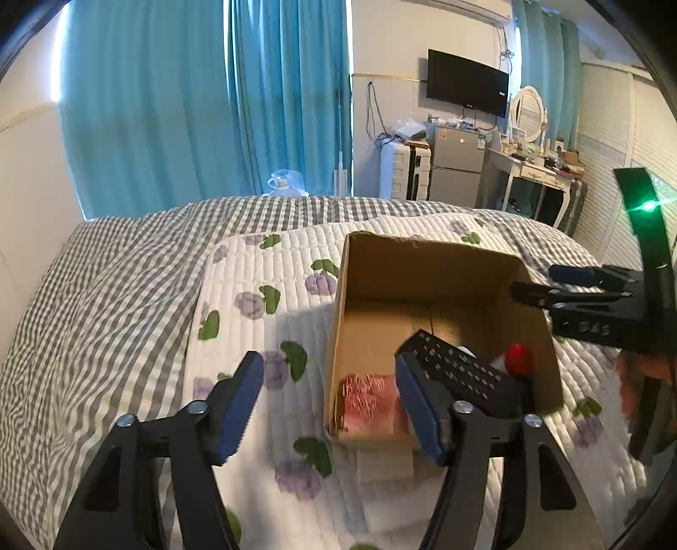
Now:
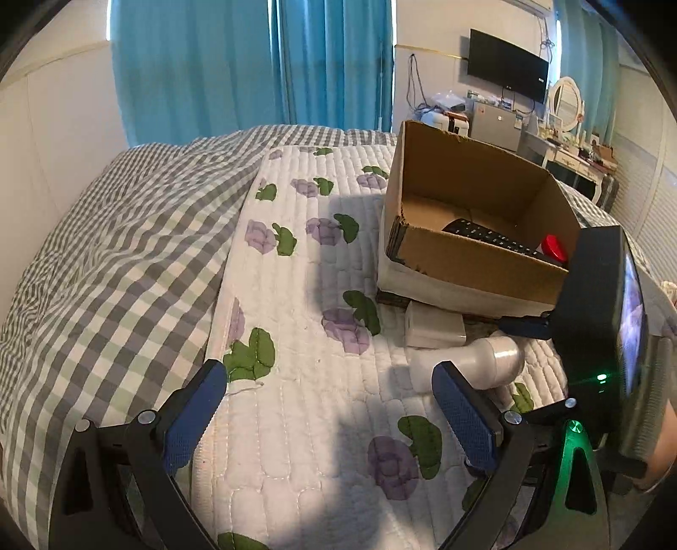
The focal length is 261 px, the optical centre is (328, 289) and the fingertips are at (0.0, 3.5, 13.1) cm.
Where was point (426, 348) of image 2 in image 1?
[375, 486]
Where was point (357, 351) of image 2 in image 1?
[310, 496]
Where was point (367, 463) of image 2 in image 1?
out of view
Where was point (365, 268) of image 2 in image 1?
[315, 406]
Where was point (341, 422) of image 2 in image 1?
out of view
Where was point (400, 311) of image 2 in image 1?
[351, 448]
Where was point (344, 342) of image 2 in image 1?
[297, 491]
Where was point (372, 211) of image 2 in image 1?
[321, 331]
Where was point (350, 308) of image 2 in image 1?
[301, 456]
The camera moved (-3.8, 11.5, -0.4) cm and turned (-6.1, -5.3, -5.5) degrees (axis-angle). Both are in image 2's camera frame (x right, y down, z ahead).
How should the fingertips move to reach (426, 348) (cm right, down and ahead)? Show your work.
In image 1: (375, 486)
Lens distortion: too large to triangulate
Depth by eye ≈ 21.4 cm
Right of the camera ≈ 8.6 cm
Down from the camera ≈ 5.2 cm
From the fingertips = (right, down, depth) - fingertips = (8.6, 5.2, 21.4) - (0.0, 3.5, 13.1) = (8.6, 1.7, 8.3) cm
Between the fingers? no
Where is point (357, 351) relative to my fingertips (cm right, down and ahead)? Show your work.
In image 1: (310, 496)
Lens distortion: too large to triangulate
Depth by eye ≈ 20.3 cm
Right of the camera ≈ 2.4 cm
Down from the camera ≈ 5.0 cm
From the fingertips = (right, down, depth) - fingertips = (2.4, 5.0, 20.3) - (0.0, 3.5, 13.1) = (2.4, 1.5, 7.2) cm
Between the fingers? no
